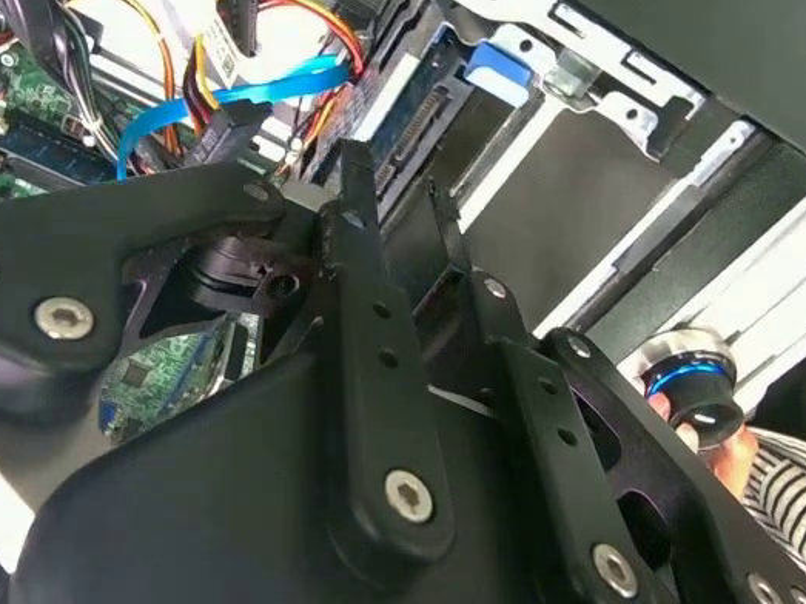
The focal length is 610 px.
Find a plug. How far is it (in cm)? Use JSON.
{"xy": [236, 17], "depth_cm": 18.3}
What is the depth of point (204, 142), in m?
0.145
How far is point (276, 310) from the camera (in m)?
0.111
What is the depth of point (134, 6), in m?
0.281
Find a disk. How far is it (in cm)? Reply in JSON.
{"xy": [429, 96], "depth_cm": 17.0}
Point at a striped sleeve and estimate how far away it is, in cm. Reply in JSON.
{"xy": [777, 475], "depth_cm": 66.3}
